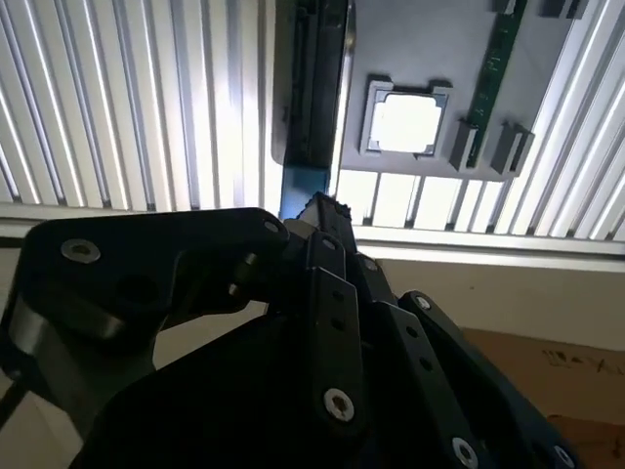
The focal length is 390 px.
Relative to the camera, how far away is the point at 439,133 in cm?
30.1

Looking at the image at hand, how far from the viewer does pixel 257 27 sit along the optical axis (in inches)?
10.71

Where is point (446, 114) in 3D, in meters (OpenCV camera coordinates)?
(0.104, -0.090, 0.295)

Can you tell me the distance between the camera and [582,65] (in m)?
0.29

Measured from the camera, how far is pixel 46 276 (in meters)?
0.07

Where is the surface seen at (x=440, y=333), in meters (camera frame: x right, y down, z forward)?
(0.036, 0.028, 0.106)

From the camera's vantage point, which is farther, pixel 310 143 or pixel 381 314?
pixel 310 143

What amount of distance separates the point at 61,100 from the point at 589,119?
1.386ft

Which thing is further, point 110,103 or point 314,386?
point 110,103

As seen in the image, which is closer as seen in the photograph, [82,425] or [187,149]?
[82,425]

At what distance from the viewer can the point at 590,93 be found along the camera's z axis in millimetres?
299

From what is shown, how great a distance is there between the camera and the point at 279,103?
0.30 metres

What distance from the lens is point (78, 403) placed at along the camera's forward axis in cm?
6.4

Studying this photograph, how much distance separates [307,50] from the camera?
0.14 metres

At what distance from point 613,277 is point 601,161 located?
28.1 centimetres

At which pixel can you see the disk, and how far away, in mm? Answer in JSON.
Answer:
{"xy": [305, 180], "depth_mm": 164}

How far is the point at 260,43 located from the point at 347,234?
0.20 m

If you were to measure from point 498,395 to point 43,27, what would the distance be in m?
0.35
